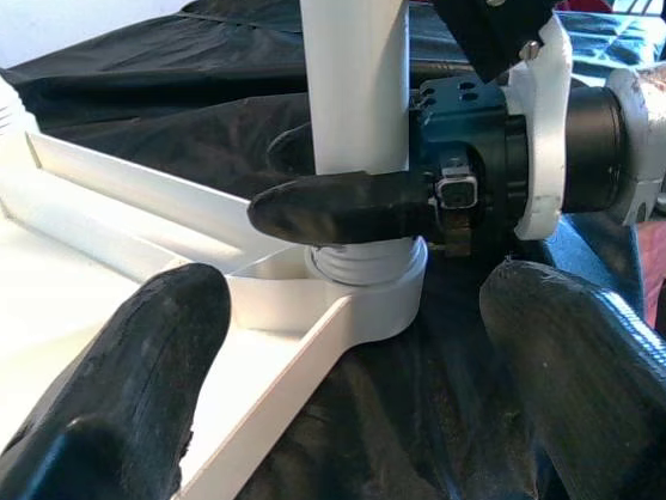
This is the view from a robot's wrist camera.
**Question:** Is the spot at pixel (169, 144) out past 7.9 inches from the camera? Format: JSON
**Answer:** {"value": true}

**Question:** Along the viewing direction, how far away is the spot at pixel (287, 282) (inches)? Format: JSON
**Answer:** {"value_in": 7.6}

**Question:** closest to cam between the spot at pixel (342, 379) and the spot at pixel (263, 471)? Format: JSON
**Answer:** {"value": "spot at pixel (263, 471)"}

